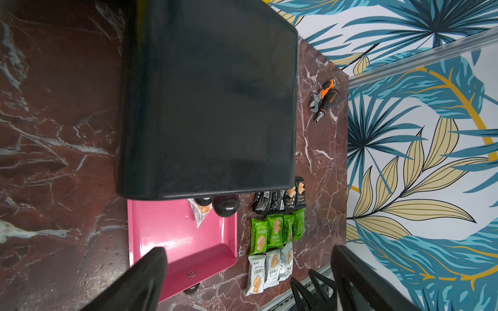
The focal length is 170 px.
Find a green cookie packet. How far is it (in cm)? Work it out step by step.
Pixel: (298, 227)
Opposite edges: (298, 239), (299, 210)
Size in pixels = sqrt((299 - 298)**2 + (239 - 210)**2) = 29 px
Actual size ~ 8.1 cm
Depth = focal length * actual size / size in pixels = 170 * 8.1 / 29 = 47.5 cm
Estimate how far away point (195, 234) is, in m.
0.323
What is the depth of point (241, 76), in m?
0.173
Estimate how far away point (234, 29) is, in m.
0.168
